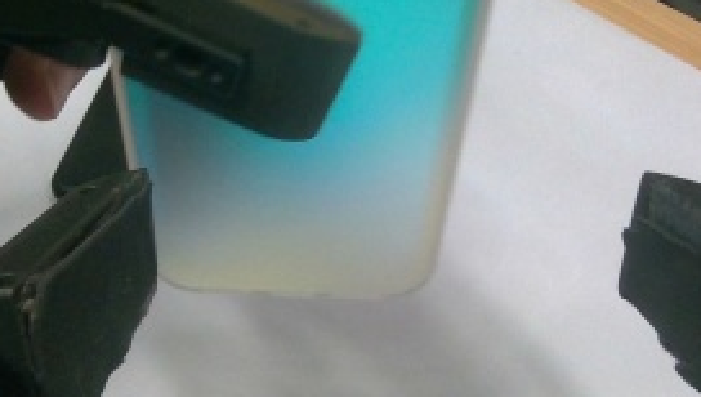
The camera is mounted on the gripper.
Between point (297,104) and point (271,305), the object deeper in the scene is point (271,305).
Taking point (220,305) as the reference, point (478,217) is farther away by 3.9 centimetres.
Point (114,266) is at a depth of 7.7 centimetres.
